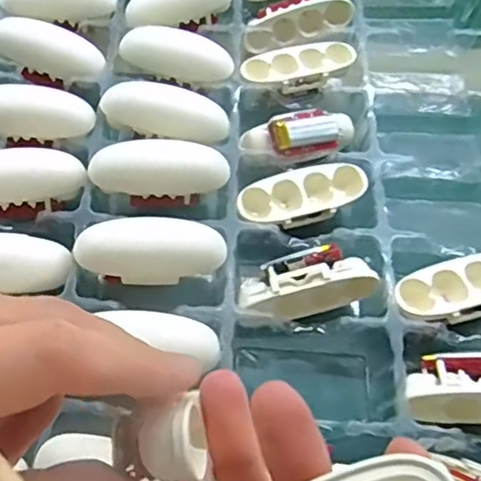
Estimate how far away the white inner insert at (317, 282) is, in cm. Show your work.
Edge pixels: (238, 306), (370, 267)
True size: about 6.3 cm
Apparent size = sqrt((370 - 238)^2 + (306 - 267)^2) = 138 px
Focal length: about 600 px
Distance = focal length * true size / apparent size = 600 * 6.3 / 138 = 27.4 cm
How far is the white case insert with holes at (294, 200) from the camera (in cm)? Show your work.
Edge pixels: (239, 214), (367, 178)
True size: about 6.6 cm
Apparent size = sqrt((367 - 239)^2 + (214 - 178)^2) = 133 px
Distance = focal length * true size / apparent size = 600 * 6.6 / 133 = 29.8 cm
